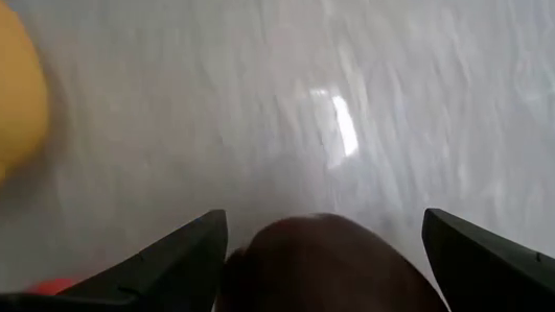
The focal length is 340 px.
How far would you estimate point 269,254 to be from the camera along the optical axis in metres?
0.101

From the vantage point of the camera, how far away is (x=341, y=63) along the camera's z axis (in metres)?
0.150

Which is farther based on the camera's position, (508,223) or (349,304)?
(508,223)

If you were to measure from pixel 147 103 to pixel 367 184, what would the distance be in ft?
0.329

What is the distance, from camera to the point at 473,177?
143mm

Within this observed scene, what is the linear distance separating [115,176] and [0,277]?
62mm

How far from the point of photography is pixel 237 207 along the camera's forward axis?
144mm

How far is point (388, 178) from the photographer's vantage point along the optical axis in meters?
0.144

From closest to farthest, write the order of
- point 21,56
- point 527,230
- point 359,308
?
point 359,308 → point 21,56 → point 527,230

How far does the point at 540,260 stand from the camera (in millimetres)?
66

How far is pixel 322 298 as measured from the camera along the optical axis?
86 mm

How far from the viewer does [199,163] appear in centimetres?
14.7

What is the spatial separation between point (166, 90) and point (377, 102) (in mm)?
92

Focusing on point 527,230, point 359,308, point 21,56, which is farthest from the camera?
point 527,230

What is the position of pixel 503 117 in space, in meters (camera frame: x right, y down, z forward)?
(0.100, -0.017, 0.146)

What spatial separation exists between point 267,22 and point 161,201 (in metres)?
0.090

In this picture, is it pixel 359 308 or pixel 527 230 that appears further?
pixel 527 230

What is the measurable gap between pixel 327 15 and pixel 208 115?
69 millimetres

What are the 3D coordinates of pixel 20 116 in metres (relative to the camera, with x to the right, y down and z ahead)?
(-0.076, -0.012, 0.104)

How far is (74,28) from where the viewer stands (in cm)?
15.4

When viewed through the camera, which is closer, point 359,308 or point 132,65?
point 359,308

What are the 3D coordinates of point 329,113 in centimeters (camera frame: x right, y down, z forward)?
(2.3, -1.8, 14.8)

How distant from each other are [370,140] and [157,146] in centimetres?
9.1
